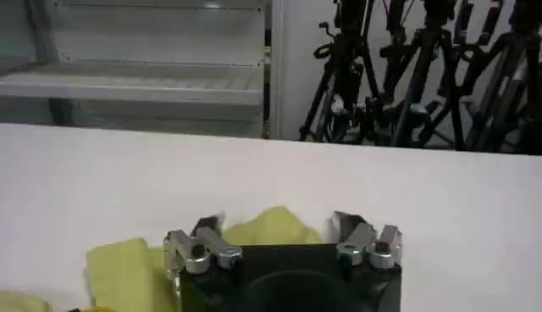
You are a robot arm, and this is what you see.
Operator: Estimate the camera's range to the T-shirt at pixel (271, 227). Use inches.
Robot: 8 inches
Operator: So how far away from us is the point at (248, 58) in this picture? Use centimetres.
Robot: 111 centimetres
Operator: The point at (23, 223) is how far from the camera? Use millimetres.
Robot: 209 millimetres
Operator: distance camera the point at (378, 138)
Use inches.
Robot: 38 inches
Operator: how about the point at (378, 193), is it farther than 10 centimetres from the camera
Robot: Yes
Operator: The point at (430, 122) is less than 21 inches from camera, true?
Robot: No
